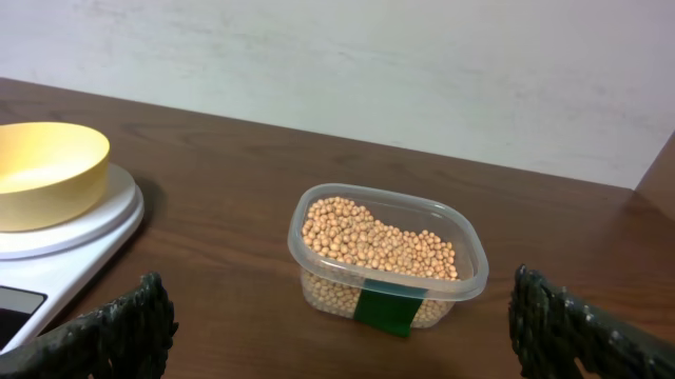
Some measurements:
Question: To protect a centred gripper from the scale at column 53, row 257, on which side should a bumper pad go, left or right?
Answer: Left.

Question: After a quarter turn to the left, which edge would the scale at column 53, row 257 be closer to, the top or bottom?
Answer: Bottom.

